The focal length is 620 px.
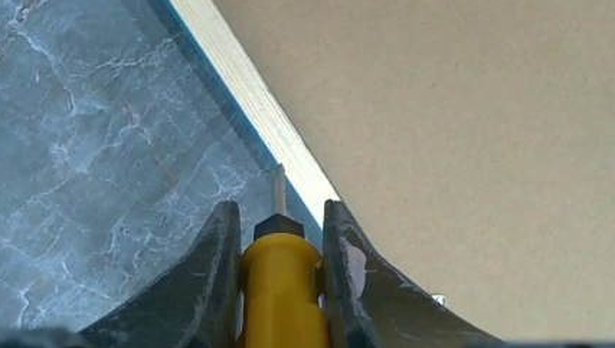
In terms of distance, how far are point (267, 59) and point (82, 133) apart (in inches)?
3.28

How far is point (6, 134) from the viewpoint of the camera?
24.9cm

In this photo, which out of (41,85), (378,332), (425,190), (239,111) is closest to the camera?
(378,332)

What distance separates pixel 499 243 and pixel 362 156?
3.37 inches

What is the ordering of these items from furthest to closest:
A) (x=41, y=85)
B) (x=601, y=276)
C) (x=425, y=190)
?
1. (x=601, y=276)
2. (x=425, y=190)
3. (x=41, y=85)

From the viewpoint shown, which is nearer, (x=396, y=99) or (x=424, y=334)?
(x=424, y=334)

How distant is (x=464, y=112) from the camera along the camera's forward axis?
0.292m

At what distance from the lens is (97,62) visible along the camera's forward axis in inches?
9.99

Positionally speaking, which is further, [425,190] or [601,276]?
[601,276]

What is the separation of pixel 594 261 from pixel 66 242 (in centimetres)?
25.9

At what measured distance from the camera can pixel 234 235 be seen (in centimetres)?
11.8

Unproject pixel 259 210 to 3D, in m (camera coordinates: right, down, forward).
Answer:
(-0.022, 0.016, 0.284)

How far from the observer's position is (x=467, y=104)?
29.2 cm

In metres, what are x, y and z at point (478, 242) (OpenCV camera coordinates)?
(0.083, 0.033, 0.307)

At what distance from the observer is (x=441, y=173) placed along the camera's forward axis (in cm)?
29.5

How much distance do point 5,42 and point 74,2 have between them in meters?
0.032

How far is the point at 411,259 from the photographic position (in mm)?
299

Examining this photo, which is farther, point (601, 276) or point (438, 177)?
point (601, 276)

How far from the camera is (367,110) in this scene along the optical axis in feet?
0.916

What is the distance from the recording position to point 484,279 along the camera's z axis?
0.312 m

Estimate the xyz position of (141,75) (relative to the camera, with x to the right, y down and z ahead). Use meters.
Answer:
(-0.070, -0.042, 0.260)

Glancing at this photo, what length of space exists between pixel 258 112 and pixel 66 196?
0.088m
